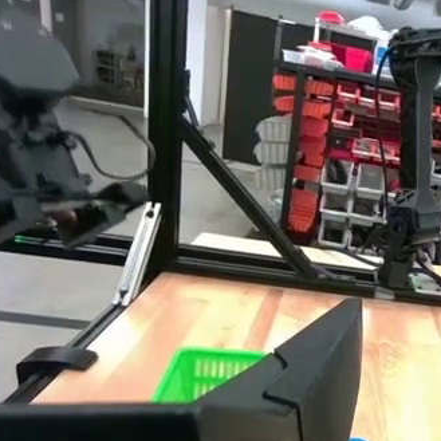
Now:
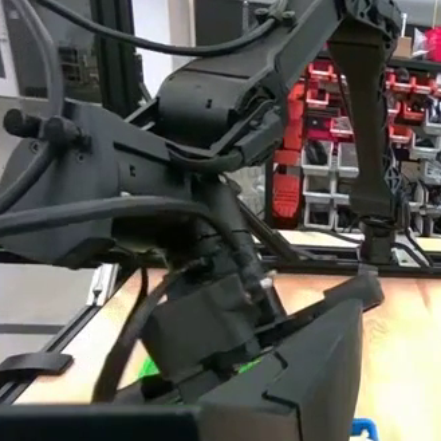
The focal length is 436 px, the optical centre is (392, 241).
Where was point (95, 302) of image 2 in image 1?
[121, 301]
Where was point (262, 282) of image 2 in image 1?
moved
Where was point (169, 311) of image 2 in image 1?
moved
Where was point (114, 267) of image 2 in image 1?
[141, 269]
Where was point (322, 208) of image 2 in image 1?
[337, 226]
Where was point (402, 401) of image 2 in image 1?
[412, 427]
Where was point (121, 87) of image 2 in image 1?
[167, 99]
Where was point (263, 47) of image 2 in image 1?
moved
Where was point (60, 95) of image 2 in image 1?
moved
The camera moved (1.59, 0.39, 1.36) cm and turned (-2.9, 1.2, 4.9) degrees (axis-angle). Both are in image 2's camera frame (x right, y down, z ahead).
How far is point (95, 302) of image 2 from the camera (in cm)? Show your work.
Same point in image 1: (121, 301)
Lens distortion: small
Corrected for the turn = (121, 301) rotated by (2.9, -1.2, -4.9) degrees = (115, 303)
Disparity in x = 115 - 95 = 20 px
Pixels from centre = 115 - 392 = -277 px
Depth = (focal length · move right - pixels from centre · move ahead) / disparity = (436 · 1.59 - (-277) · 1.36) / 20 = (693.24 - (-376.72)) / 20 = 1069.96 / 20 = 53.5 cm
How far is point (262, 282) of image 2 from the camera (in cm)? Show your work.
Same point in image 1: it moved, so can't triangulate
Estimated depth ≈ 26.8 cm
